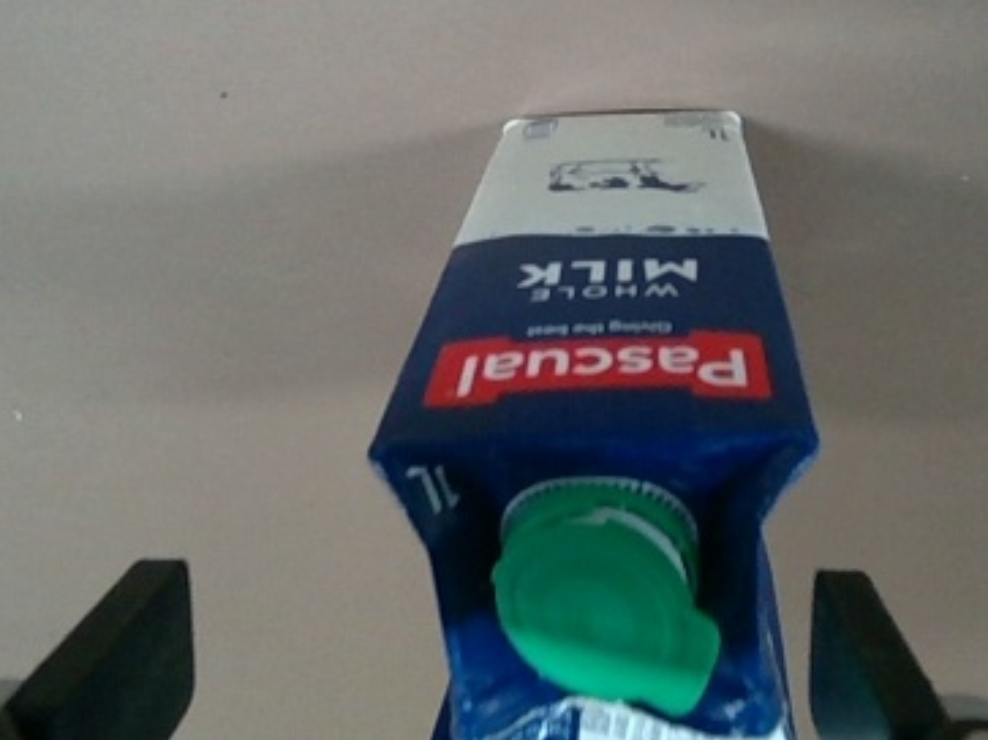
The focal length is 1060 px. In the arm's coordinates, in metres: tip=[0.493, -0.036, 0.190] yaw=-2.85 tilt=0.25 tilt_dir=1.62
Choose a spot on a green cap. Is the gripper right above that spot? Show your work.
Green cap: pixel (600, 556)
Going straight down, the gripper lands at: (503, 627)
Error right in the image ≈ 0.015 m
Error up in the image ≈ 0.016 m
Image right, in the arm's axes = (cos(yaw), sin(yaw)) = (cos(-2.85), sin(-2.85)) = (-0.958, -0.287)
Image up, in the arm's axes = (-sin(yaw), cos(yaw)) = (0.287, -0.958)
Move = error right * image right + error up * image up = 0.015 * (-0.958, -0.287) + 0.016 * (0.287, -0.958) = (-0.010, -0.020) m
Goal = tip + move = (0.493, -0.036) + (-0.010, -0.020) = (0.483, -0.056) m
Distance to move = sqrt((-0.010)^2 + (-0.020)^2) = 0.022 m
Lined up (within 0.02 m)? 0.022 >= 0.02, so no
